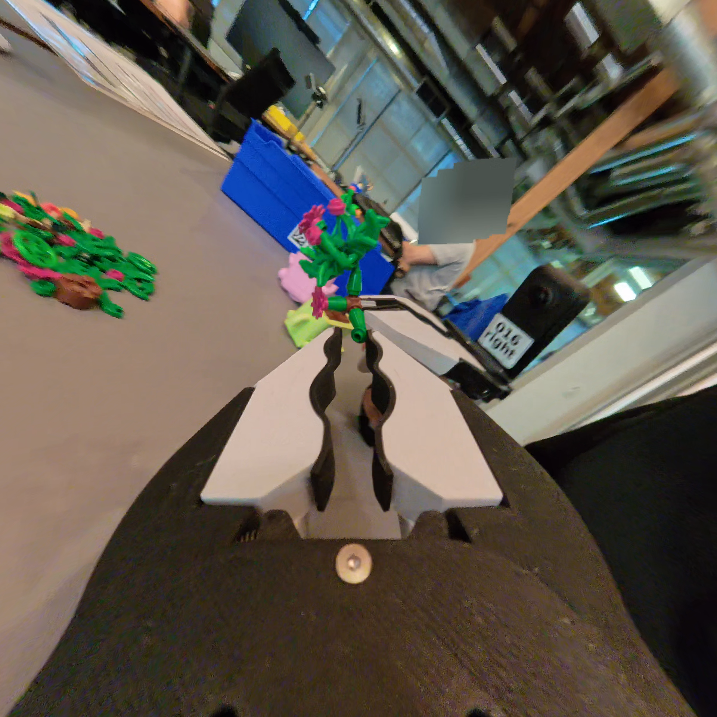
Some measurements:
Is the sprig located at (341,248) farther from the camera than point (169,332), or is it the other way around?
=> In this photo, of the sprig located at (341,248) and point (169,332), the more distant one is point (169,332).
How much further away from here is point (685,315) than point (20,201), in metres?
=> How much farther point (685,315) is than point (20,201) from the camera: 2.34 m.
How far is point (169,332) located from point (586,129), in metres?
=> Taking depth into account, point (169,332) and point (586,129) are 4.59 m apart.
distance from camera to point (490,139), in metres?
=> Point (490,139) lies at roughly 4.49 m from the camera.
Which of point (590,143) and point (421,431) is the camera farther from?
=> Of the pair point (590,143) and point (421,431), the one farther out is point (590,143).
